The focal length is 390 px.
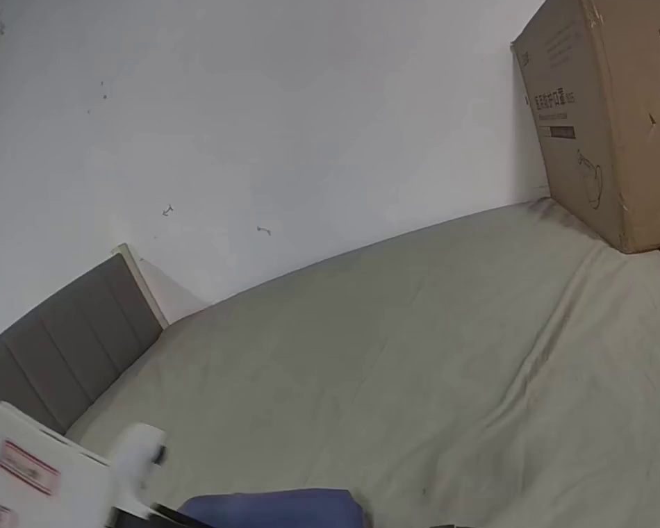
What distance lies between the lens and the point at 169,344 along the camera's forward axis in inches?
48.35

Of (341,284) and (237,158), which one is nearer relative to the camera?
(341,284)

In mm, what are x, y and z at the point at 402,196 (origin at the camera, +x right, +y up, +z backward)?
(220, 218, -1246)

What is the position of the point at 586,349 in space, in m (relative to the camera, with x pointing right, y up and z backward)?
(0.280, -0.086, -0.364)

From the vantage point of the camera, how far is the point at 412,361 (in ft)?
1.640

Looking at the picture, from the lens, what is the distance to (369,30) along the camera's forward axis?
1114 mm

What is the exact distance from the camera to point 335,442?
408 mm

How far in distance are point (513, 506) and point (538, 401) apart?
0.414 ft

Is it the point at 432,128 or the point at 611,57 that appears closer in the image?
the point at 611,57

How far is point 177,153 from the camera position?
1.388 meters

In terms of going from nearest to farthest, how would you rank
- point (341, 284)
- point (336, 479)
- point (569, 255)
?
point (336, 479) → point (569, 255) → point (341, 284)

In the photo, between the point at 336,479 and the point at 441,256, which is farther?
the point at 441,256

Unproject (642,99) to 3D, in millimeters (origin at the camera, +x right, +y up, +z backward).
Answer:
(456, 301, -469)

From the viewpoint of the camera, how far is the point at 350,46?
3.752 feet

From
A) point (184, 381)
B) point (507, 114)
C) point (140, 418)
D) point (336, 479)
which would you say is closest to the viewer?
point (336, 479)

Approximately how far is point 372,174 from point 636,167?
827mm

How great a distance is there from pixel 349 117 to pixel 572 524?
1210mm

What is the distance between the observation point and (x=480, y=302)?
1.897 ft

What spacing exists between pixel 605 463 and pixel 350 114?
1173 millimetres

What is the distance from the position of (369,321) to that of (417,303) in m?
0.089

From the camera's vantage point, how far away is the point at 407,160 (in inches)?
47.57

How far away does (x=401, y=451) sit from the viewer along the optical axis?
350 mm

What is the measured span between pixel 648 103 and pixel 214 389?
895 millimetres
